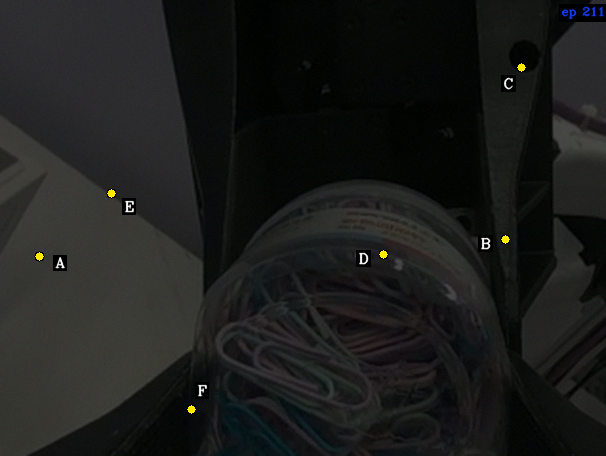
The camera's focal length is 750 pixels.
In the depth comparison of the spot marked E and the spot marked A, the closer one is the spot marked A.
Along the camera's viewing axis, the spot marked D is 120 mm out.
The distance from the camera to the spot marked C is 190 mm.
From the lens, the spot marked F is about 121 mm away.
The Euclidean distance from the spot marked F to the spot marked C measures 124 mm.
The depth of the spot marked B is 163 mm.
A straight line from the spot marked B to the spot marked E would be 707 mm long.
